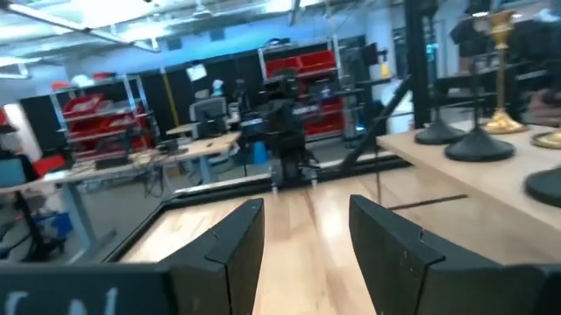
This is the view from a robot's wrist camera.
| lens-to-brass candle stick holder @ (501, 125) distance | 40.3 centimeters |
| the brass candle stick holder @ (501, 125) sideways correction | 30.3 centimeters to the right |
